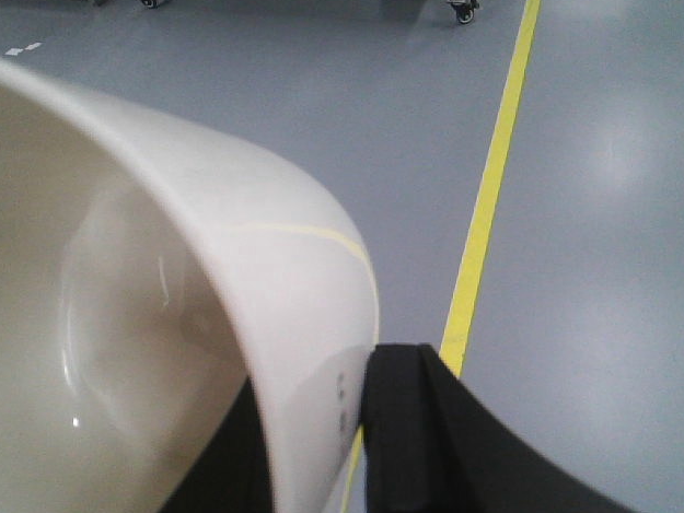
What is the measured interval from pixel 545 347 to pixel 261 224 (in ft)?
3.998

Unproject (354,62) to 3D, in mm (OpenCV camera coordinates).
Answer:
(43, -699, 1934)

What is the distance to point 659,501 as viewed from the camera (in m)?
1.007

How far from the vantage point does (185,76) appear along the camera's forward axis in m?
1.989

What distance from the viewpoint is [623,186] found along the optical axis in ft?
4.799

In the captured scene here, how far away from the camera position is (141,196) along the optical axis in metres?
0.156

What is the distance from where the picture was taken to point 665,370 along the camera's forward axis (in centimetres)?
115.0

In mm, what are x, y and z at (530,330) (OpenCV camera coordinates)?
(422, 166, 1233)

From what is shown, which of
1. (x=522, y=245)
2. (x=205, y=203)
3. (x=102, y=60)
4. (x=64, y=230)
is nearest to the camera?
(x=205, y=203)

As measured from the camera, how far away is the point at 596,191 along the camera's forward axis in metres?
1.460

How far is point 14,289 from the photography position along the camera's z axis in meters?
0.160

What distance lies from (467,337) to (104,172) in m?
1.160

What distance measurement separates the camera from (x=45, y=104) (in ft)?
0.427

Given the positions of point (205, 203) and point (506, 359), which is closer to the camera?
point (205, 203)

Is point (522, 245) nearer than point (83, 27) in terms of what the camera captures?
Yes

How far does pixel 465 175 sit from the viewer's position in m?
1.541

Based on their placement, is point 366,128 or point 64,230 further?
point 366,128

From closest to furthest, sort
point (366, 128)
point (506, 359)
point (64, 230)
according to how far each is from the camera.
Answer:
point (64, 230) → point (506, 359) → point (366, 128)

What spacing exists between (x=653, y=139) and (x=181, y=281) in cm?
171.7

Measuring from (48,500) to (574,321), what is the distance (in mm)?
1240

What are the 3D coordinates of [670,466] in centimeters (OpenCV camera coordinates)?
(61.5, 39.4, 104.0)

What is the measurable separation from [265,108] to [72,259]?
173.7 centimetres

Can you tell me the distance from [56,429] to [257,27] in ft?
7.271
